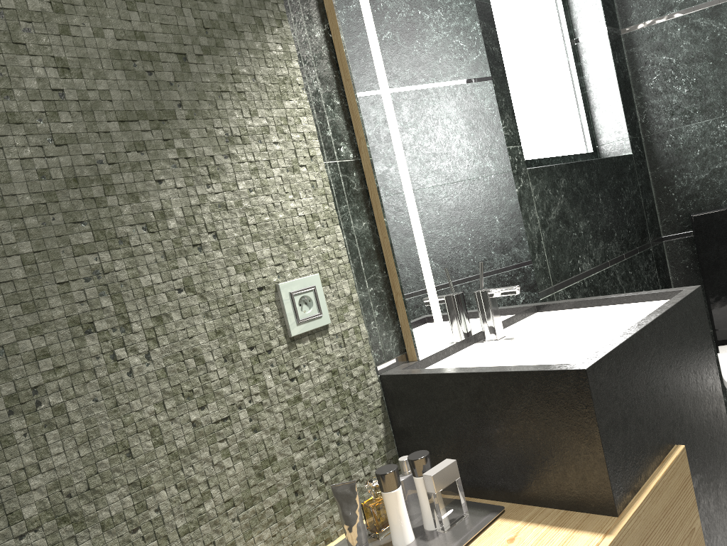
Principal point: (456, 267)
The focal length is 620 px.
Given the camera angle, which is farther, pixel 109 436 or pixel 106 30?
pixel 106 30

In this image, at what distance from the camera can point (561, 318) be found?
2.10m

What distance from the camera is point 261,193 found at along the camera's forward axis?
1452 millimetres

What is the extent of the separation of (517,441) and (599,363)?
272mm

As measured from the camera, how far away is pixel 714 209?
3.08 metres

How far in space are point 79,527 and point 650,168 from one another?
9.83 feet

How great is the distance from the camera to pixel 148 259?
123 centimetres

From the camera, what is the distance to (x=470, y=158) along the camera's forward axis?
79.9 inches

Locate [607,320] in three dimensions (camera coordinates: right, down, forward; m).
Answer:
(0.50, 0.17, 2.05)

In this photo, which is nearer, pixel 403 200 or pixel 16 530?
pixel 16 530

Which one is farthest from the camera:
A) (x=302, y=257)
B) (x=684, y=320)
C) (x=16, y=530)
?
(x=684, y=320)

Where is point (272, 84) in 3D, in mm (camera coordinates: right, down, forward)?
(-449, -450, 1517)

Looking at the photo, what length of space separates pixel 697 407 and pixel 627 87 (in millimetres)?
2052

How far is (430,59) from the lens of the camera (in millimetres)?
1935

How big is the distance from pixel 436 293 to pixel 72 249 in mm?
944

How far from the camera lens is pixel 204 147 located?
1.35 metres

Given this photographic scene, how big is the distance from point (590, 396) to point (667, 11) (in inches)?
103

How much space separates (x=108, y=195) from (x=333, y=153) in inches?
23.2

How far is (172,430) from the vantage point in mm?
1223

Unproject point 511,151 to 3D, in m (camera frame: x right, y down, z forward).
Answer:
(0.21, -0.43, 2.31)

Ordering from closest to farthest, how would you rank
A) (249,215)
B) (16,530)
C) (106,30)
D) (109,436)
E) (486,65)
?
(16,530) < (109,436) < (106,30) < (249,215) < (486,65)

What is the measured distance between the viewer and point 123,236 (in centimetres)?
120

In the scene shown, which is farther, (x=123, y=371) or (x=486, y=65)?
(x=486, y=65)
